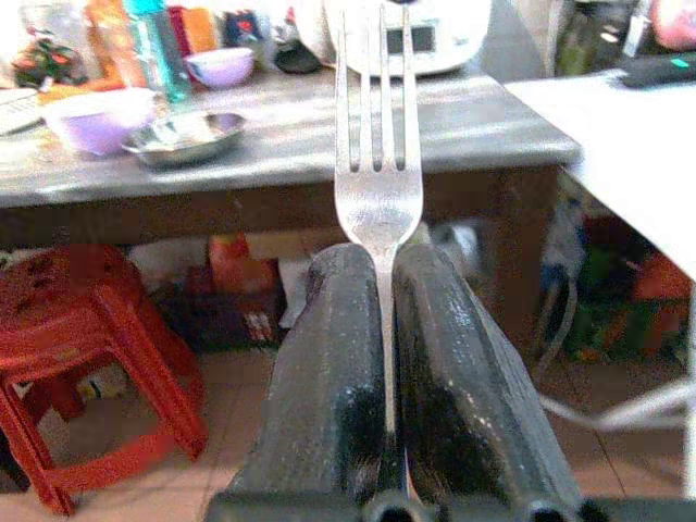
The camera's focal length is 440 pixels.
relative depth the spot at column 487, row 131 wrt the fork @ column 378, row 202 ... 40.2cm
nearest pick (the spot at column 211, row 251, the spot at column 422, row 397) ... the spot at column 422, row 397
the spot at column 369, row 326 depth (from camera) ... 6.7cm
